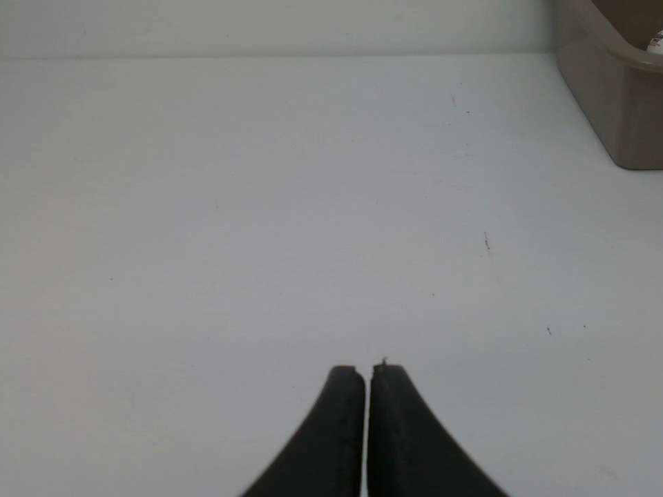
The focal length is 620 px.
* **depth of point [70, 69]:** 53.4 cm
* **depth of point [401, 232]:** 36.8 cm
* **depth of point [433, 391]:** 28.4 cm
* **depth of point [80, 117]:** 47.4 cm
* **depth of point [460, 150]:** 43.4 cm
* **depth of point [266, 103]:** 48.8 cm
